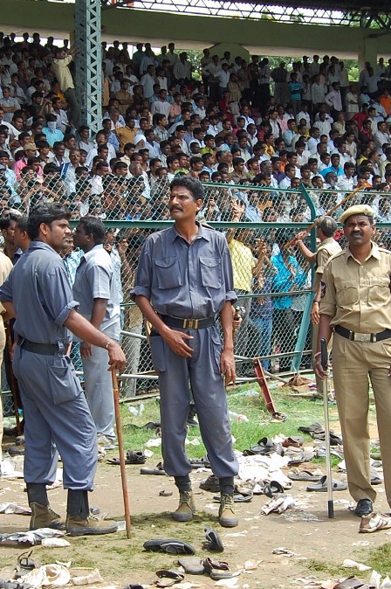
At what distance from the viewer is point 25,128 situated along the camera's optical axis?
17.1 metres

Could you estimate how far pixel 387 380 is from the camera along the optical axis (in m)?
7.02

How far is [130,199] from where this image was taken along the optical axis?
12225mm

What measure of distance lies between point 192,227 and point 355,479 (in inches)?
71.8

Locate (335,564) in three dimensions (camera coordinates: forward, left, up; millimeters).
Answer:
(6056, -724, -1398)

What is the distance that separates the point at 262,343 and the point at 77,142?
618 centimetres

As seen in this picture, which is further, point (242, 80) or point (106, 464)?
point (242, 80)

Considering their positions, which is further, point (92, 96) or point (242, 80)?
point (242, 80)

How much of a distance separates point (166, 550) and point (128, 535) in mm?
398

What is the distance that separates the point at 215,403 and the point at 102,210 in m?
4.15

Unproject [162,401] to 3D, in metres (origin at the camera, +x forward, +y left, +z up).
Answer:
(6.93, 0.19, -0.63)

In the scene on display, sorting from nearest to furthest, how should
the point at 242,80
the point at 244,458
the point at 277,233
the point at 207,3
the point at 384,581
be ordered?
the point at 384,581, the point at 244,458, the point at 277,233, the point at 242,80, the point at 207,3

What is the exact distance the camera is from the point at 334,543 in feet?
21.5

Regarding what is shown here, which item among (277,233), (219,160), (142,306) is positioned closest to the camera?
(142,306)

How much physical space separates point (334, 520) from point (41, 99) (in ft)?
41.6

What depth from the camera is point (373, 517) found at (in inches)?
272

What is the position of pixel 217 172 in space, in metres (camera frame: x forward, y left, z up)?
(15.12, -0.29, 1.57)

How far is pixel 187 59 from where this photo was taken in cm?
2587

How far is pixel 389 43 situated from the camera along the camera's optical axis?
3300cm

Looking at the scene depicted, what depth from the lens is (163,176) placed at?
14855 mm

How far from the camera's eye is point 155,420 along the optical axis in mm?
10007

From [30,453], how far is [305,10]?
28165 mm

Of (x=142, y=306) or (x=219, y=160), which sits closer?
(x=142, y=306)
